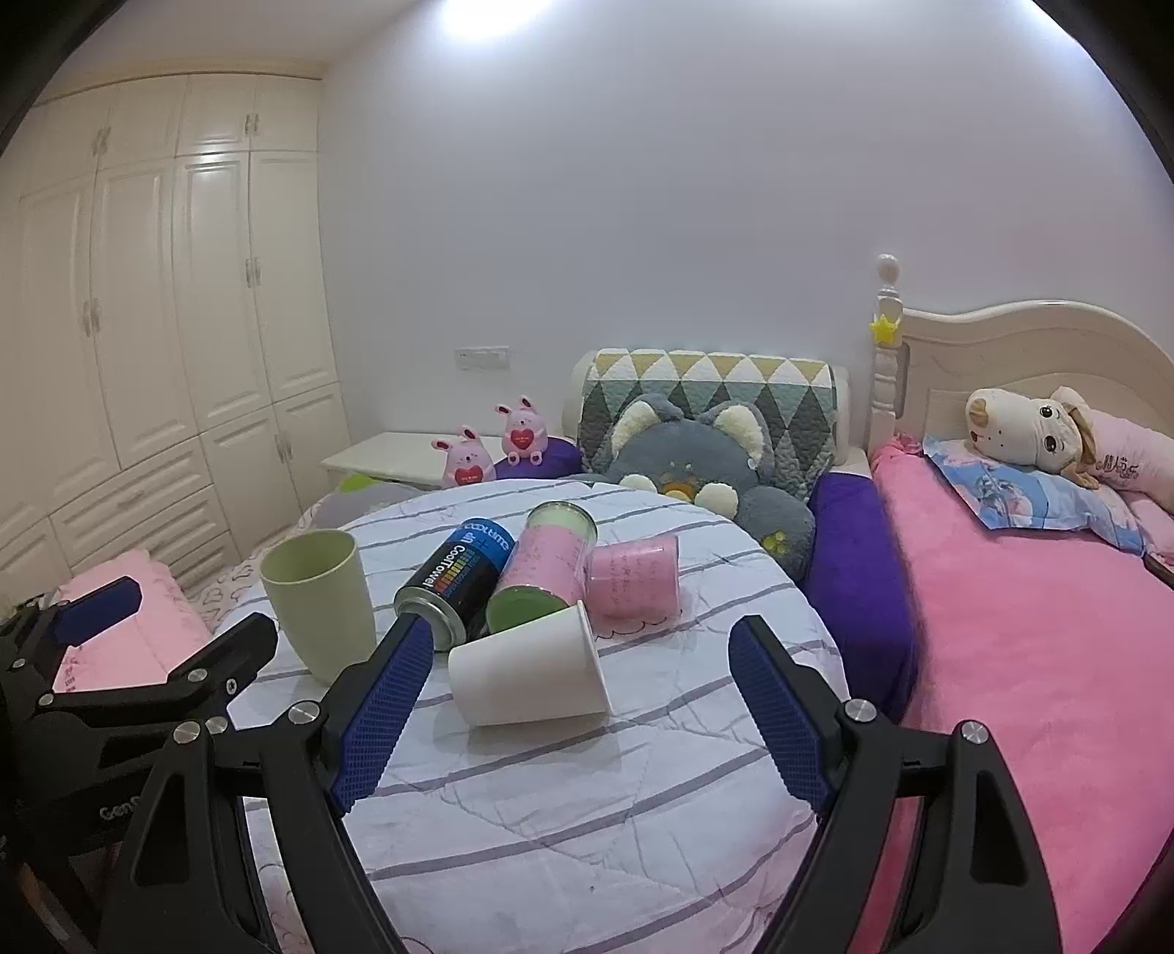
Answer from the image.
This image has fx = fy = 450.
To approach the green cup at (332, 630) from the side facing the pink-labelled can at (633, 581), do I come in from the right or left, in the camera view?
=> right
If the green cup at (332, 630) tows the pink-labelled can at (633, 581) behind it, which way is the pair heading in the image, right or left?
=> left
